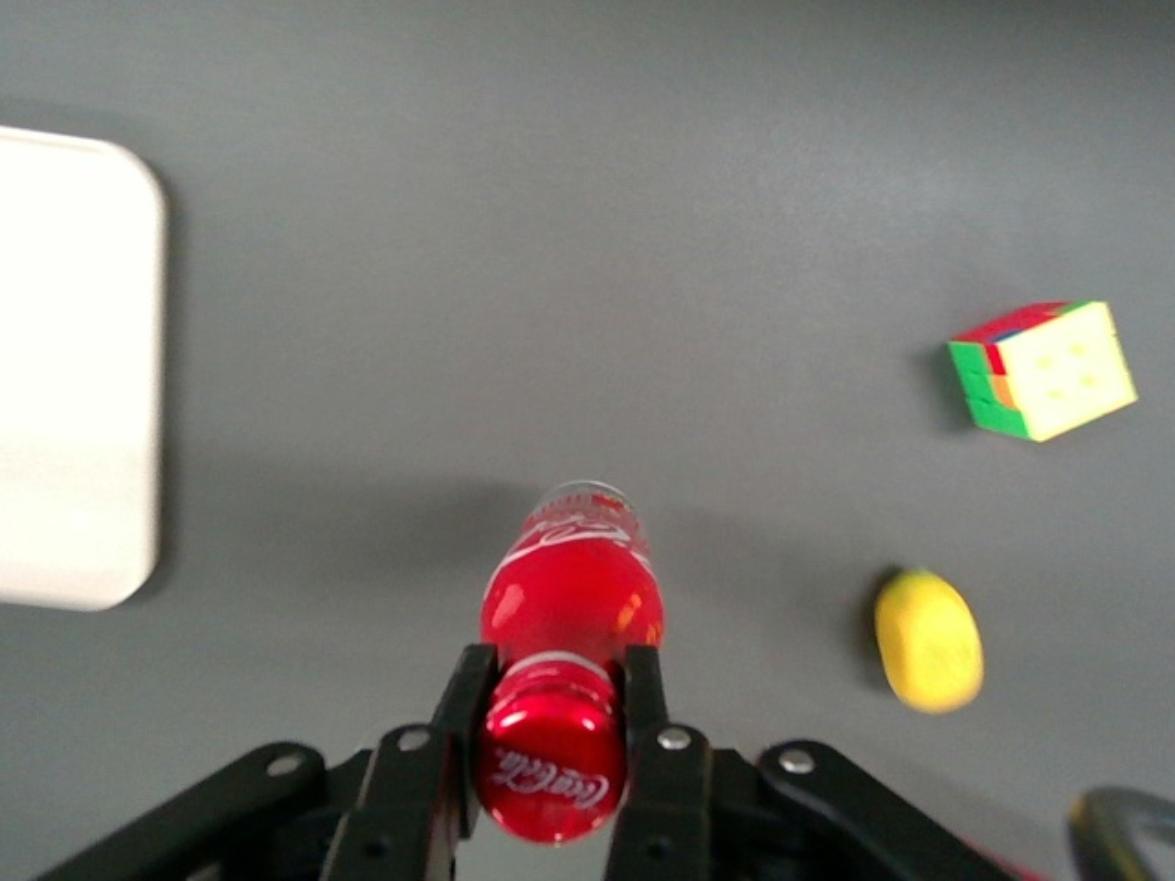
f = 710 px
(1) If you stuck a marker halfway between the yellow lemon at 928,639 and the bottle at 566,606, which side of the marker would the bottle at 566,606 be on, left or right?
A. right
B. left
Solution: B
(2) If someone said the yellow lemon at 928,639 is nearer the camera than the bottle at 566,606, would they be wrong or right?
A. right
B. wrong
Solution: B
(3) If the image is turned a quarter turn counterclockwise, does the bottle at 566,606 end up higher or lower than the yellow lemon at 928,639?
A. lower
B. higher
Solution: A
(4) Does the bottle at 566,606 fail to be farther from the camera than the yellow lemon at 928,639?
A. yes
B. no
Solution: A
